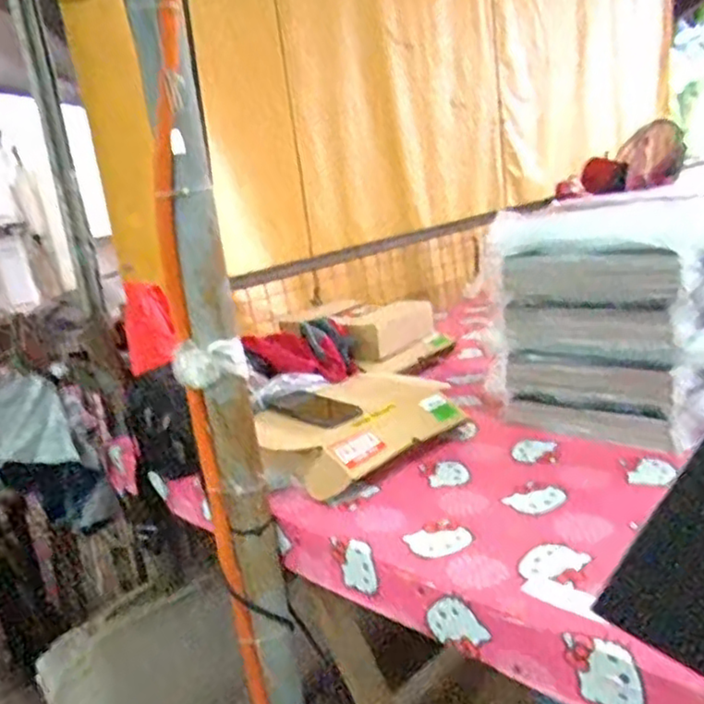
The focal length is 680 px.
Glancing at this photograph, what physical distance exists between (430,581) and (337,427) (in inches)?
13.35

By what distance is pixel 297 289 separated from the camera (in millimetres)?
1678

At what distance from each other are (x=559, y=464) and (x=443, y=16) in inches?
71.52

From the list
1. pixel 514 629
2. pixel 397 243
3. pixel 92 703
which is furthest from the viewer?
pixel 397 243

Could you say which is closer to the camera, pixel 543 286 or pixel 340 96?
pixel 543 286

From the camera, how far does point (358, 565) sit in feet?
2.759

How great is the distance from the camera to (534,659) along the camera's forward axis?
680mm

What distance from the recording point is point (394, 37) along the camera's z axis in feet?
7.026

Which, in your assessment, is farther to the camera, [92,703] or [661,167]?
[661,167]

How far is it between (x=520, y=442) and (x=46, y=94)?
102.0cm

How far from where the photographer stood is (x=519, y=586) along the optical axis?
0.724 metres

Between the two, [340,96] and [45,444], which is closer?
[45,444]

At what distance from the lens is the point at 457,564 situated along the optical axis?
30.50 inches

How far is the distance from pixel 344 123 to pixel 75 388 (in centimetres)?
113.3

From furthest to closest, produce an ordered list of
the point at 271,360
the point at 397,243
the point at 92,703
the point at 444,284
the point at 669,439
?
the point at 444,284 → the point at 397,243 → the point at 92,703 → the point at 271,360 → the point at 669,439

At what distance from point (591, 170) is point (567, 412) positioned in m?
1.414

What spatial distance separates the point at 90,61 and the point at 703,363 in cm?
122.0

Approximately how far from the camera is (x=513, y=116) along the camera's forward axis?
2538 mm

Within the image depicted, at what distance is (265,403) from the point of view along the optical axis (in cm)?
112.4

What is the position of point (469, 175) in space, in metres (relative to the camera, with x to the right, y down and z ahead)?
(0.421, -0.632, 2.421)

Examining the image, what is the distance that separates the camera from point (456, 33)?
7.636 feet

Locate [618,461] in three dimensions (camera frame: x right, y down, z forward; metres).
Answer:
(0.376, 0.154, 0.956)

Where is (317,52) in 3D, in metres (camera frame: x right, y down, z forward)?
(-0.097, -0.841, 1.901)
